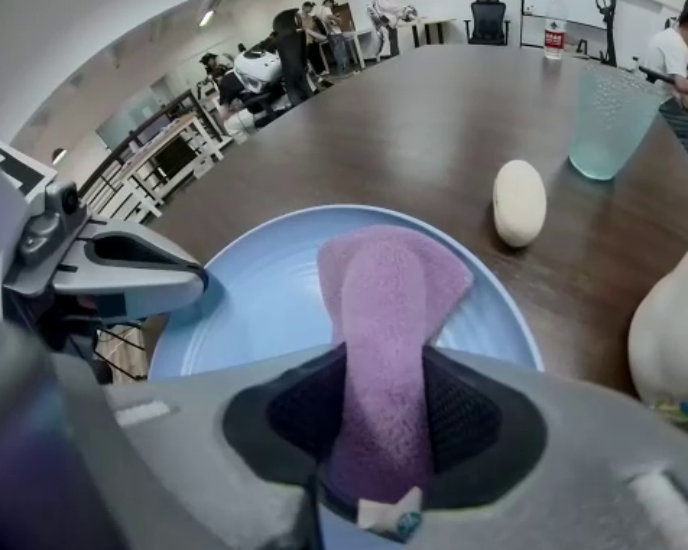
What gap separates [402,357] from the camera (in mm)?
92

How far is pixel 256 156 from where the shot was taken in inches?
14.21

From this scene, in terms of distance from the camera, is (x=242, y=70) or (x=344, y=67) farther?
(x=344, y=67)

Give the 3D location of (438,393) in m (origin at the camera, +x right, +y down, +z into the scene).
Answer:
(0.036, 0.049, 0.080)

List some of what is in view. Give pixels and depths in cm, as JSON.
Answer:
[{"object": "plate", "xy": [255, 295], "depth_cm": 17.8}, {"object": "cloth", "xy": [385, 309], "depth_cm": 10.0}]

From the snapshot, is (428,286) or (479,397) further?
(428,286)

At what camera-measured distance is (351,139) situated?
278mm

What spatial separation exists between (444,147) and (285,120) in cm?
39.5

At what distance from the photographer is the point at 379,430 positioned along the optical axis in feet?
0.299

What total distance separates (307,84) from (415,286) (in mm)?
2017

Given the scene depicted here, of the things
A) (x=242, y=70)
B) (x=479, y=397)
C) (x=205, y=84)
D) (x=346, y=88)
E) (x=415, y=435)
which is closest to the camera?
(x=479, y=397)

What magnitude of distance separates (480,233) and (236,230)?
262mm

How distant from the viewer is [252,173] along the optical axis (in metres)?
0.325

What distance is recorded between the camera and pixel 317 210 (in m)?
0.159

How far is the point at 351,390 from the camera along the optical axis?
98 millimetres

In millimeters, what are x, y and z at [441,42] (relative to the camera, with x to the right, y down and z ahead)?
(1456, -3768, 2141)

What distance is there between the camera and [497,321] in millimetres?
91

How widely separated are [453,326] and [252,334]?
5.55 inches
